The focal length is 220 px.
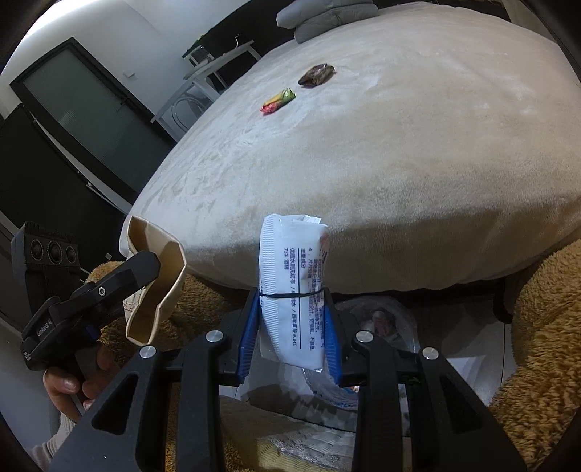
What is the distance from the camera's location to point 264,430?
293 millimetres

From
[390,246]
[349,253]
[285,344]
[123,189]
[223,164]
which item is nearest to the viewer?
[285,344]

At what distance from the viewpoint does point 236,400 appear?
45.1 centimetres

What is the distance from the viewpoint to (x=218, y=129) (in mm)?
473

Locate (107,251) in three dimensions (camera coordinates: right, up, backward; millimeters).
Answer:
(-1075, -61, -1010)

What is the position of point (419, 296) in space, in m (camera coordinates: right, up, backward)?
(0.327, -0.138, -0.469)

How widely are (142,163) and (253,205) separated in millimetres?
1586

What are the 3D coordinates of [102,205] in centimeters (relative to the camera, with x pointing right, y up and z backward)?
(-106.6, 20.3, -94.3)

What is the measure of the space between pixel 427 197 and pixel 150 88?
6.963 feet

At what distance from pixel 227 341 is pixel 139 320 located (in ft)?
0.232

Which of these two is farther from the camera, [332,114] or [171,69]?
[171,69]

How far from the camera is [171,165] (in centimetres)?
56.6

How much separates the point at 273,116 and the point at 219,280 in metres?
0.297

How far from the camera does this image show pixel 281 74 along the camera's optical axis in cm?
46.7

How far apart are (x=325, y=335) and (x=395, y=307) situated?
35.9cm

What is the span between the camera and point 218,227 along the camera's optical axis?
0.279 m

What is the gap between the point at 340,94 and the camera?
0.762 feet

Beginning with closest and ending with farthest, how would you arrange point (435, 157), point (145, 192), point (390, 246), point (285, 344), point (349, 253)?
point (285, 344) → point (435, 157) → point (390, 246) → point (349, 253) → point (145, 192)

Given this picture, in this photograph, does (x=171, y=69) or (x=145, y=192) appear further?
(x=171, y=69)

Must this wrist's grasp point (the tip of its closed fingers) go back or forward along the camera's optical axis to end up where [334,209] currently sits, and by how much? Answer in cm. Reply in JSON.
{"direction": "forward", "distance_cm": 6.3}

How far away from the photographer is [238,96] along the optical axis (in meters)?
0.585

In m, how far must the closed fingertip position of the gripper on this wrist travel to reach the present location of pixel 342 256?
0.107

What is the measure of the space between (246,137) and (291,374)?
0.620 metres

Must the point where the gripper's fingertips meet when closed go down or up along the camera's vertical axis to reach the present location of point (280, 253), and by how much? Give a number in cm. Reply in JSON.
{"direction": "up", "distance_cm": 3.1}

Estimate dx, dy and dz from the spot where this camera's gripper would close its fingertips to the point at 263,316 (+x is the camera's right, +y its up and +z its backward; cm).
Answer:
(-1.2, 0.0, 2.7)

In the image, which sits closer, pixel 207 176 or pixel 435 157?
pixel 435 157

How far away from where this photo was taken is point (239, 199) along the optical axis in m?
0.266
